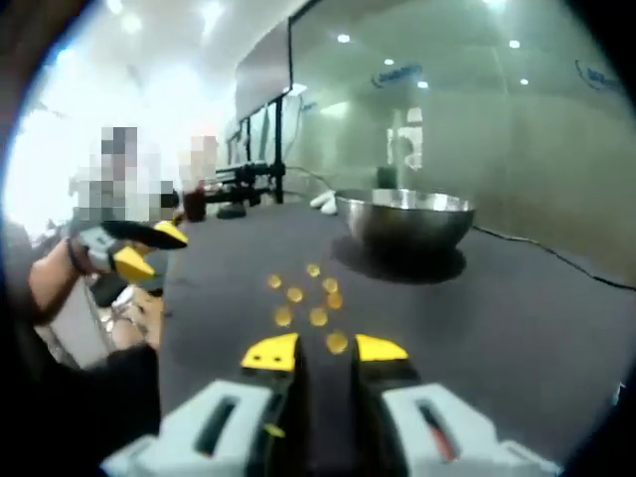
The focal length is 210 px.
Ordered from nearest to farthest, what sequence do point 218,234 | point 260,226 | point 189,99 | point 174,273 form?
point 174,273 < point 218,234 < point 260,226 < point 189,99

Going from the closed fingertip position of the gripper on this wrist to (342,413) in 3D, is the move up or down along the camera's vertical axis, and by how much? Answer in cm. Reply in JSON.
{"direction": "down", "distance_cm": 4.3}

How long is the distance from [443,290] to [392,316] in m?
0.082

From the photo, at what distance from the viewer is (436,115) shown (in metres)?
0.527

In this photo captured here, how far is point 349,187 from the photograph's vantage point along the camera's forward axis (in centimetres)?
96.3

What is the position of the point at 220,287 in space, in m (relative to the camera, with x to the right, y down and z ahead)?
(-0.125, 0.055, 0.218)

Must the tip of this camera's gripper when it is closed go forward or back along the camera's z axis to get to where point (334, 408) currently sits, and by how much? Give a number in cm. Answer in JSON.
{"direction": "back", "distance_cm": 3.6}

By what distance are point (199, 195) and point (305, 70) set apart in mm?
1092

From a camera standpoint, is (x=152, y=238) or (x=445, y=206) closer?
(x=152, y=238)

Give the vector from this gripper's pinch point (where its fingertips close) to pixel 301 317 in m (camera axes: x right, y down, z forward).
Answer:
(-0.034, 0.013, 0.049)

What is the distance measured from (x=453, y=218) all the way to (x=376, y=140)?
0.705 metres

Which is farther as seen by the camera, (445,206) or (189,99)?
(189,99)

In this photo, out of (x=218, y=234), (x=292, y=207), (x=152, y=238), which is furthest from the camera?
(x=292, y=207)

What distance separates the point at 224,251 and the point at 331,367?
0.278 metres

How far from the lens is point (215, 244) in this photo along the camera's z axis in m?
0.358

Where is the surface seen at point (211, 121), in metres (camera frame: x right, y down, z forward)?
(-1.790, -1.850, 2.493)

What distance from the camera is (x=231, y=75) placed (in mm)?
2224

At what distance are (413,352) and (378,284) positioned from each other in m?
0.104

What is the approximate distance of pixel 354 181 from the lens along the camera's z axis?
3.042ft

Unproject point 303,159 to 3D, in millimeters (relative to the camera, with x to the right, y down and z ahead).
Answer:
(-144, -512, 1241)

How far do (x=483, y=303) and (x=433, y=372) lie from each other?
0.117 m

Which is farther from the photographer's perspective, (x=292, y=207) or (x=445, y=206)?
(x=292, y=207)

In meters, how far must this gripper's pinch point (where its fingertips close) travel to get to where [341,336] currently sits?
0.031

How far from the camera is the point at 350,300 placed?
20.1 centimetres

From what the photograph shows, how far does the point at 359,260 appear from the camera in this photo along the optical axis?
29.4 centimetres

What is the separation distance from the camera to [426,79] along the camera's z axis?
49.7cm

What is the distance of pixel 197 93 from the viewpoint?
85.02 inches
